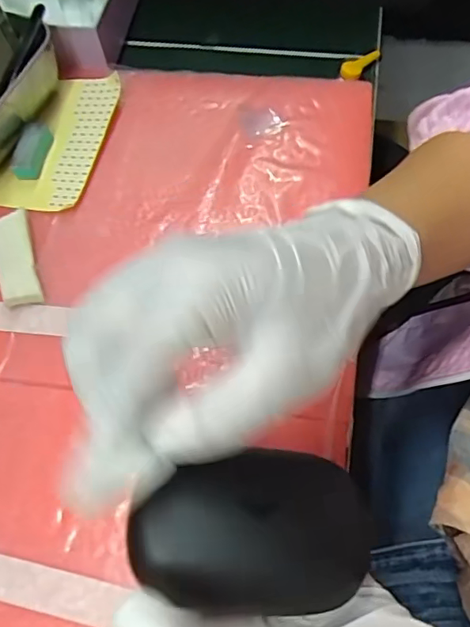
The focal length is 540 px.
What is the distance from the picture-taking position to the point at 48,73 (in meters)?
0.392

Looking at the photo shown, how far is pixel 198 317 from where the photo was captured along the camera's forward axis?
0.163 meters

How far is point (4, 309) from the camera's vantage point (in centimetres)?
33.0

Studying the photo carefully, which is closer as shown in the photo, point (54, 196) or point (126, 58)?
point (54, 196)

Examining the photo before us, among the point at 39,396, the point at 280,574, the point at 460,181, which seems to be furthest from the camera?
the point at 39,396

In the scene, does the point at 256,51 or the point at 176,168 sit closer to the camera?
the point at 176,168

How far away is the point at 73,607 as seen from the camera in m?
0.255

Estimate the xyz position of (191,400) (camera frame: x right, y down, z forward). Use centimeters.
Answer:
(-1.4, 2.7, 17.0)

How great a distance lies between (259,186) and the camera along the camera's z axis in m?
0.369

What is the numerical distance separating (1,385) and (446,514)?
0.246 meters

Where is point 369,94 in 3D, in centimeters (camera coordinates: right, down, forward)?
(10.1, -16.5, 40.9)

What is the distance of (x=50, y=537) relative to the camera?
271 mm

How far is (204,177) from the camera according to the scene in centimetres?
37.4

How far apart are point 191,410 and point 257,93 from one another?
31.0 centimetres

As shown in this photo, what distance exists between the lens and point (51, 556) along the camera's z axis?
266 mm

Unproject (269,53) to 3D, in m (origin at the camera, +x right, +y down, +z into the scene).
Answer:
(0.028, -0.212, 0.446)

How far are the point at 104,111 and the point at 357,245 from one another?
0.894 feet

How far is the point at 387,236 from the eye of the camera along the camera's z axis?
0.673ft

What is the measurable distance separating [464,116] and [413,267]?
0.399 ft

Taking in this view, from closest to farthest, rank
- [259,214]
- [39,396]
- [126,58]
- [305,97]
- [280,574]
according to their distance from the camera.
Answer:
[280,574] < [39,396] < [259,214] < [305,97] < [126,58]

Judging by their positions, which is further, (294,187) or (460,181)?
(294,187)

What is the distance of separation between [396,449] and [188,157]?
0.821 feet

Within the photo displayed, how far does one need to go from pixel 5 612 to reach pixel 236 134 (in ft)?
1.054
